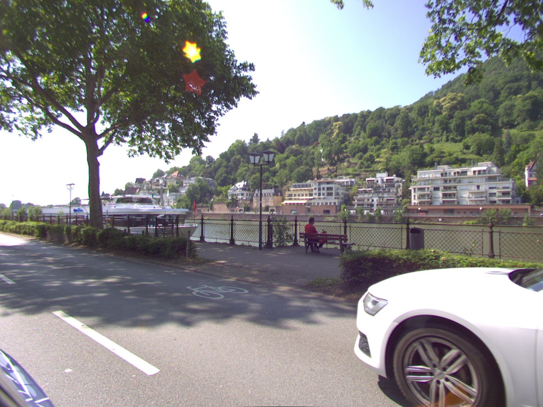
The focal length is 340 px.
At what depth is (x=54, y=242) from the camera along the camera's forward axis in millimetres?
18709

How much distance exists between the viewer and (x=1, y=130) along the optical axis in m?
24.3

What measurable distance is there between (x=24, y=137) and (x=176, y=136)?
1080cm

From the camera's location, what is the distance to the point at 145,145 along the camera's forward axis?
28791 millimetres

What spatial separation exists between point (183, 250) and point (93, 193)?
11922 mm

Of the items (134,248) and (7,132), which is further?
(7,132)

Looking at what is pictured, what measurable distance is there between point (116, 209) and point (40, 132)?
20.9m

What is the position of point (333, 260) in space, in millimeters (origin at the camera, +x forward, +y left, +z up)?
(10583, -1942, -1740)

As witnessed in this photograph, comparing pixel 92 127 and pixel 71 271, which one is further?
pixel 92 127

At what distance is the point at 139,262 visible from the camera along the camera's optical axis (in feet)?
36.5

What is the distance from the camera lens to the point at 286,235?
15565mm

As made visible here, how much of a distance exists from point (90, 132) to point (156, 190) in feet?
88.1

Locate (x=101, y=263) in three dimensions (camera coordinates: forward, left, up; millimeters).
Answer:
(10729, 5270, -1826)

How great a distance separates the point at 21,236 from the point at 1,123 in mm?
7843

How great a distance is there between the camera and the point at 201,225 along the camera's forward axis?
54.6 feet

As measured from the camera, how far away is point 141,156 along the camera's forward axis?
95.0ft

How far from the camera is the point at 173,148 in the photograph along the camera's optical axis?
2966 cm

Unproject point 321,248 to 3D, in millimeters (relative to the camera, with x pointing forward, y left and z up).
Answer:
(12308, -1829, -1590)

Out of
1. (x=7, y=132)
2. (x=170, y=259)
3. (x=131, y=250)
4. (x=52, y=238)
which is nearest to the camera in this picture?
(x=170, y=259)

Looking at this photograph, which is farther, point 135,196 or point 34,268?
point 135,196

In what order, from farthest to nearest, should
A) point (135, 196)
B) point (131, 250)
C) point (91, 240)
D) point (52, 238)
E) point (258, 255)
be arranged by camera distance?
point (135, 196)
point (52, 238)
point (91, 240)
point (131, 250)
point (258, 255)

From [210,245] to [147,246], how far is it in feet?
15.3

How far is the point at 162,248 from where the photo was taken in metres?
10.9
